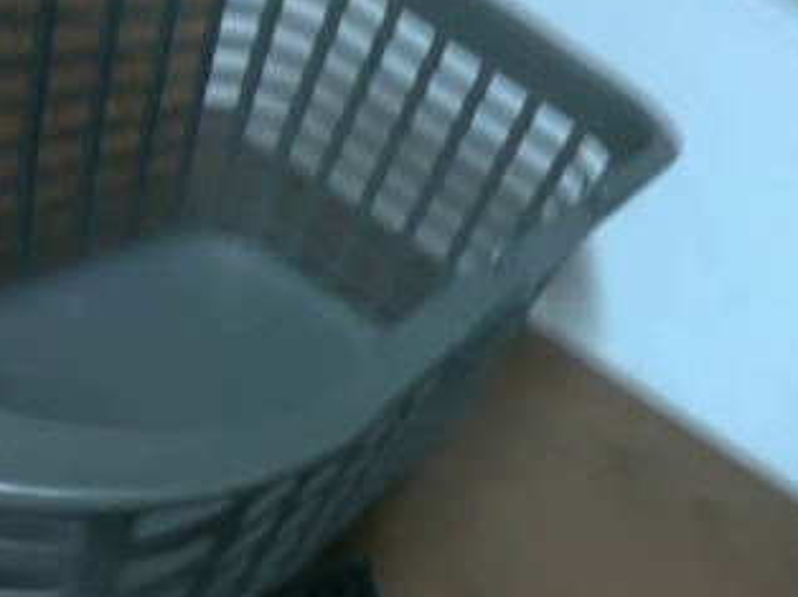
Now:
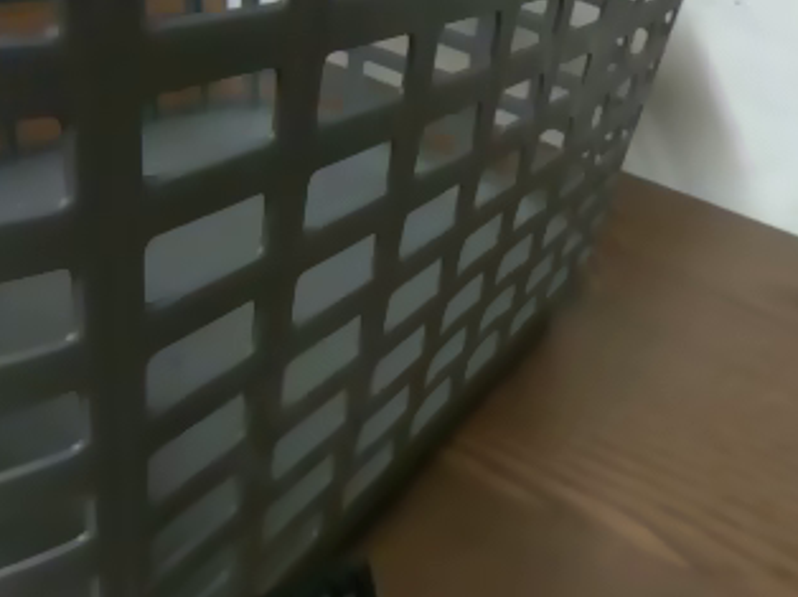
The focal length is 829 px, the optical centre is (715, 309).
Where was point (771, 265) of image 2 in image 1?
[602, 417]
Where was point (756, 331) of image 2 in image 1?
[572, 482]
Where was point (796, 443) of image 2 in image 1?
[575, 589]
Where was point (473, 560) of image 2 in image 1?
out of view
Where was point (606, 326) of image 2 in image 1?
[454, 467]
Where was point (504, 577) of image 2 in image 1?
out of view
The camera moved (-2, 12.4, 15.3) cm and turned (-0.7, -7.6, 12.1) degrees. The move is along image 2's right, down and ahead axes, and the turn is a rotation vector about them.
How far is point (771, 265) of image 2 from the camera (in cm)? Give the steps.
Match in image 1: (602, 417)
Lens distortion: small
Corrected for the turn = (602, 417) rotated by (0.7, 7.6, -12.1) degrees = (736, 416)
Disparity in y = 416 − 265 = 151 px
Pixels from centre = 416 − 309 = 107 px
Depth = (focal length × move down − pixels from centre × move ahead) ÷ disparity = (829 × 12.4 − 107 × 15.3) ÷ 151 = (10279.6 − 1637.1) ÷ 151 = 8642.5 ÷ 151 = 57.2 cm
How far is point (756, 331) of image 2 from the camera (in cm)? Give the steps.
Match in image 1: (572, 482)
Lens distortion: small
Corrected for the turn = (572, 482) rotated by (0.7, 7.6, -12.1) degrees = (720, 484)
Disparity in y = 484 − 331 = 153 px
Pixels from centre = 484 − 309 = 175 px
Depth = (focal length × move down − pixels from centre × move ahead) ÷ disparity = (829 × 12.4 − 175 × 15.3) ÷ 153 = (10279.6 − 2677.5) ÷ 153 = 7602.1 ÷ 153 = 49.7 cm
